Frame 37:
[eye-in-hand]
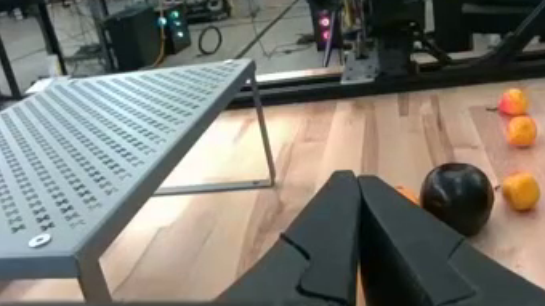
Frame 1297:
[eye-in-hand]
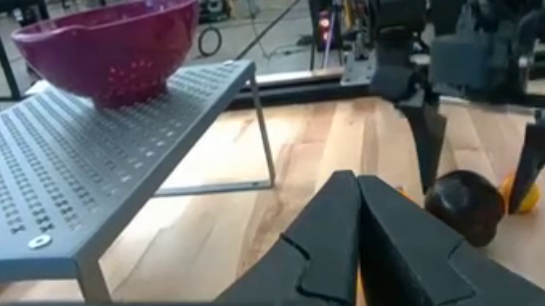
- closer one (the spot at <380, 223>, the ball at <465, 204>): spot at <380, 223>
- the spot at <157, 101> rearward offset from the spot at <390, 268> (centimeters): 35.2
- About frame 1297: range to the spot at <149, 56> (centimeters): 41.2
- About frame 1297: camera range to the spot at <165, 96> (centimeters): 43.7
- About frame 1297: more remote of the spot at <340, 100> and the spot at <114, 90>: spot at <340, 100>
